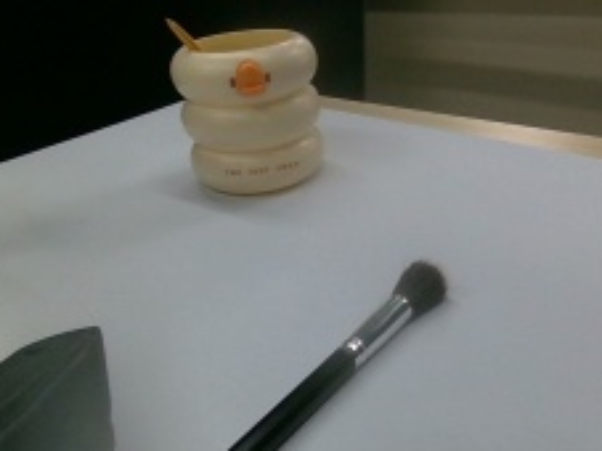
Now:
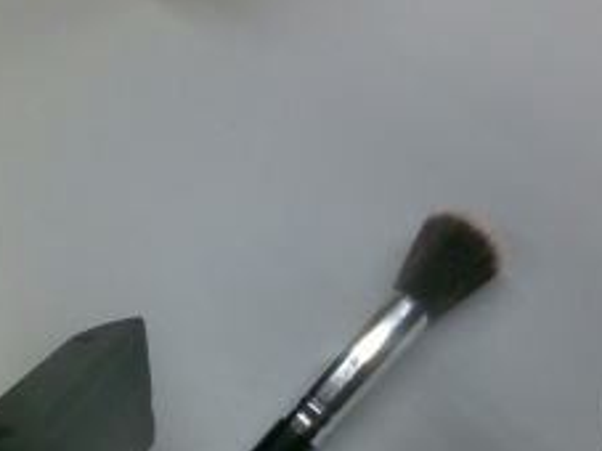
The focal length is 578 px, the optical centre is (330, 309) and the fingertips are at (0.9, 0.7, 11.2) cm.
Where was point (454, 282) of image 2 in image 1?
[425, 293]
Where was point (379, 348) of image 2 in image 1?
[384, 322]
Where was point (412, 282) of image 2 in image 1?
[405, 289]
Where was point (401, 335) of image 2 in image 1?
[396, 317]
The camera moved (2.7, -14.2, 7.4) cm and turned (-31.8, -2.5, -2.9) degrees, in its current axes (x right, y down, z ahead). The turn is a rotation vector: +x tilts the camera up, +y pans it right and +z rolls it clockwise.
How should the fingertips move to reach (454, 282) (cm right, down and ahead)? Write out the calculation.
In image 1: (425, 293)
Lens distortion: small
Corrected for the turn = (425, 293) rotated by (31.8, 2.5, 2.9) degrees = (483, -67)
Shift in y = -67 - 282 = -349 px
Pixels from centre = -67 - 309 = -376 px
Depth = (focal length × move down - pixels from centre × move ahead) / shift = (578 × (-14.2) - (-376) × 7.4) / (-349) = (-8207.6 - (-2782.4)) / (-349) = -5425.2 / (-349) = 15.5 cm
Right of the camera = (x - centre x) × depth / focal length = (454 - 330) × 15.5 / 578 = 3.3 cm
Down from the camera = (y - centre y) × depth / focal length = (282 - 309) × 15.5 / 578 = -0.7 cm
Offset = (right, down, depth) - fingertips = (3.3, -0.7, 15.5) - (0.9, 0.7, 11.2) = (2.4, -1.4, 4.3) cm
Between the fingers? no
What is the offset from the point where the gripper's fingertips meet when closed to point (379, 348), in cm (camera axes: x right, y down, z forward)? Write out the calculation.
In image 1: (384, 322)
Lens distortion: small
Corrected for the turn = (384, 322) rotated by (31.8, 2.5, 2.9) degrees = (429, -28)
Shift in y = -28 - 348 = -376 px
Pixels from centre = -28 - 309 = -337 px
Depth = (focal length × move down - pixels from centre × move ahead) / shift = (578 × (-14.2) - (-337) × 7.4) / (-376) = (-8207.6 - (-2493.8)) / (-376) = -5713.8 / (-376) = 15.2 cm
Right of the camera = (x - centre x) × depth / focal length = (379 - 330) × 15.2 / 578 = 1.3 cm
Down from the camera = (y - centre y) × depth / focal length = (348 - 309) × 15.2 / 578 = 1.0 cm
Offset = (right, down, depth) - fingertips = (1.3, 1.0, 15.2) - (0.9, 0.7, 11.2) = (0.4, 0.3, 4.0) cm
Between the fingers? no
